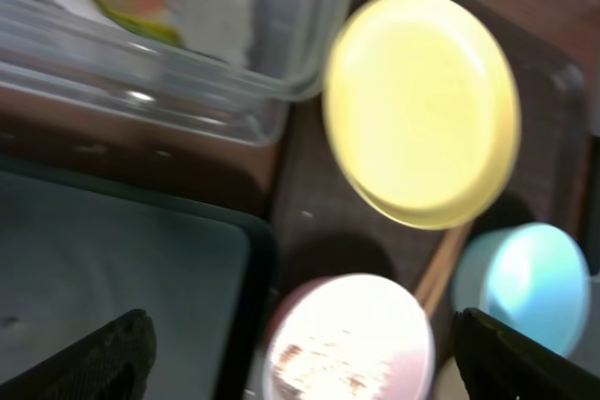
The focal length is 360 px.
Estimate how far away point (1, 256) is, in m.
0.200
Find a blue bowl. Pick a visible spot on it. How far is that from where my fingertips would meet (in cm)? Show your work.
Where the fingertips would meet: at (298, 328), depth ≈ 9.5 cm
Blue bowl: at (522, 276), depth ≈ 33.9 cm
Ahead = object depth − fingertip depth = 33.9 − 9.5 = 24.4 cm
Right of the fingertips ≈ 21.0 cm
Down from the fingertips ≈ 3.8 cm
Total distance = √(ahead² + right² + down²) = √(24.4² + 21.0² + 3.8²) = 32.4 cm
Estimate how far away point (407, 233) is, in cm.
29.9
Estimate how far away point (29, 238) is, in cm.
20.4
